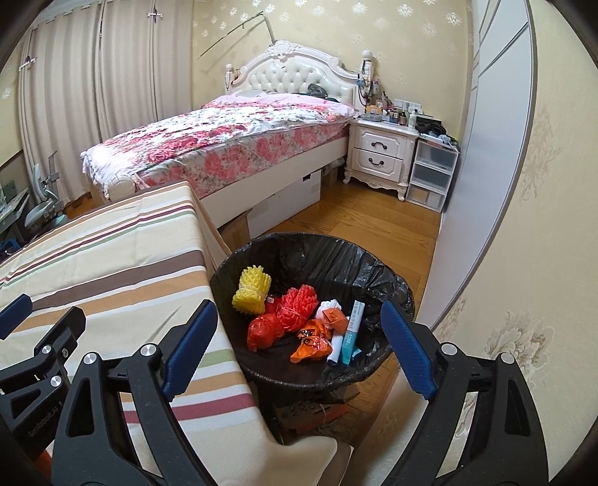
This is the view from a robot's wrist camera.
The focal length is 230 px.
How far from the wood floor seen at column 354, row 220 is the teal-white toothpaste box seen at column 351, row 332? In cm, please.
Around 121.0 cm.
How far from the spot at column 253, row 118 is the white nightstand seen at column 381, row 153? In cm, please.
Around 98.4 cm.
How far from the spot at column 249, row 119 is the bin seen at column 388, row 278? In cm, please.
Around 108.9 cm.
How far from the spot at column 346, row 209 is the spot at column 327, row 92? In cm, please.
Around 120.5 cm.
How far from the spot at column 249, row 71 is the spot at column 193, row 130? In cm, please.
Around 194.4 cm.
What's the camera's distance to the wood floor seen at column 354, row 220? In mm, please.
Around 1452 mm.
